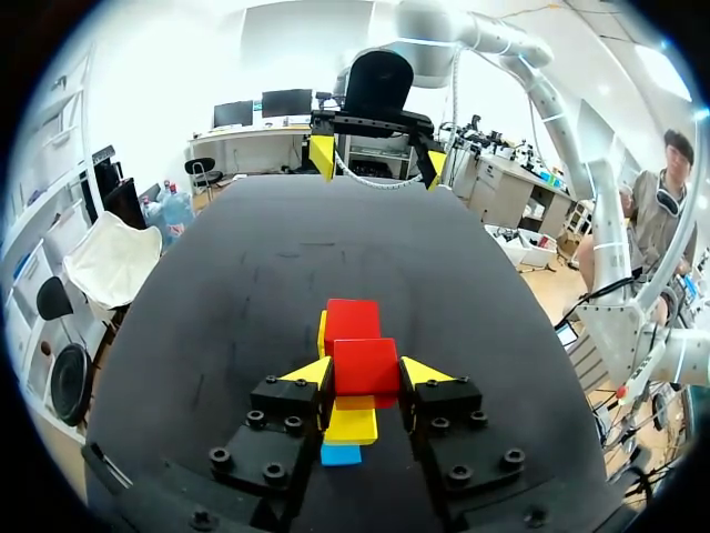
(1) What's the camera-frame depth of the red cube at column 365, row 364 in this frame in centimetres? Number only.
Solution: 10
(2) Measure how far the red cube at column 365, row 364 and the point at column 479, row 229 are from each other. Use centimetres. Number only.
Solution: 51
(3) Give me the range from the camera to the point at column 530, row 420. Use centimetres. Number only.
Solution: 18
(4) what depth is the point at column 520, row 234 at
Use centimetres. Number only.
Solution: 180
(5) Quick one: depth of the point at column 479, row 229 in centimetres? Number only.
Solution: 51
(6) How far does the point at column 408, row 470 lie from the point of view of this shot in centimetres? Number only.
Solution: 15
